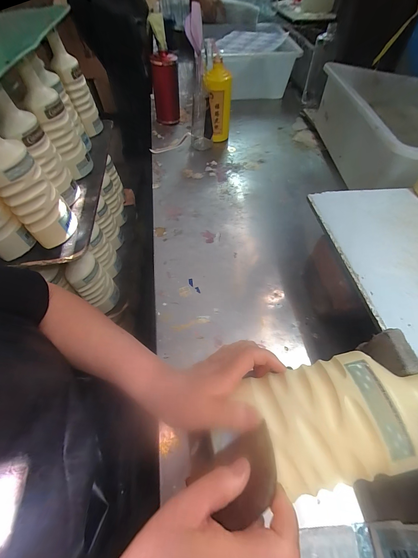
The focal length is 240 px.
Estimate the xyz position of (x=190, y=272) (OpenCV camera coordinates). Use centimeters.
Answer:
(-3.6, -1.2, 48.6)

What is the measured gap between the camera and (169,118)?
833 millimetres

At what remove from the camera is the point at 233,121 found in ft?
2.732

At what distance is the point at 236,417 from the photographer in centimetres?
23.0

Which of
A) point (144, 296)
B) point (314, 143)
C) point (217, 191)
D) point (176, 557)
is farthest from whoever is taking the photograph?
point (144, 296)

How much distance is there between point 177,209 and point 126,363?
1.381ft

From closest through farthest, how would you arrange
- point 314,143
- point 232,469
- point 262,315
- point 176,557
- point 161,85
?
point 176,557
point 232,469
point 262,315
point 161,85
point 314,143

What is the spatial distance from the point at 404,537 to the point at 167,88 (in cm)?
101.7

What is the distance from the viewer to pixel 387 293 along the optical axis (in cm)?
31.9

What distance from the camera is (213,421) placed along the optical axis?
0.230 metres

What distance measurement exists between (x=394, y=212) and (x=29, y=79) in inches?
28.01

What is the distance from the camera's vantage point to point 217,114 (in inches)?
27.20

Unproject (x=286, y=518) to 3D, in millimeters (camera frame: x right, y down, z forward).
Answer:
(51, 159, 162)

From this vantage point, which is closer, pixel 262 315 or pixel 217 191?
pixel 262 315

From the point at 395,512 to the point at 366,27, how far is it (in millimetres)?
1177

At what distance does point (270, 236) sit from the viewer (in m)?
0.554

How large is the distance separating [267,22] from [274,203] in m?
0.600

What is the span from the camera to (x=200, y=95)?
2.008 ft

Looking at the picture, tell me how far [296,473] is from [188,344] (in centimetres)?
23.7

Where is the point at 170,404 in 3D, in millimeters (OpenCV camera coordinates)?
(-39, 126, 244)

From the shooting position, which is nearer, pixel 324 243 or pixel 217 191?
pixel 324 243

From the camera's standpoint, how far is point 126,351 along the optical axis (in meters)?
0.293

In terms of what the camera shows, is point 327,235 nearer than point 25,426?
No
